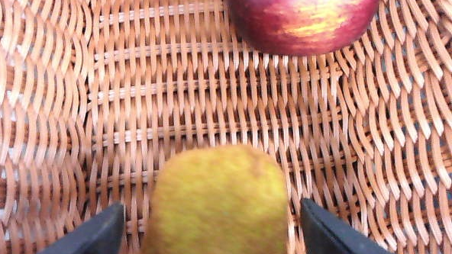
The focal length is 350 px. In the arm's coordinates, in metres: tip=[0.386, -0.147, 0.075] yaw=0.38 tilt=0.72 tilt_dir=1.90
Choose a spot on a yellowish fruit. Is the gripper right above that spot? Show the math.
Yellowish fruit: pixel (216, 230)
Going straight down, the gripper lands at: (216, 210)
Gap right in the picture ≈ -0.001 m
Gap up in the picture ≈ -0.007 m
Picture right, in the arm's axes = (cos(yaw), sin(yaw)) = (cos(0.38), sin(0.38)) = (0.929, 0.371)
Picture up, in the arm's axes = (-sin(yaw), cos(yaw)) = (-0.371, 0.929)
Move = gap right * picture right + gap up * picture up = -0.001 * (0.929, 0.371) + (-0.007) * (-0.371, 0.929) = (0.002, -0.007) m
New position = tip + move = (0.386, -0.147) + (0.002, -0.007) = (0.388, -0.154) m
Distance to move = sqrt(0.002^2 + (-0.007)^2) = 0.007 m
Lined up (within 0.02 m)? 0.007 < 0.02, so yes
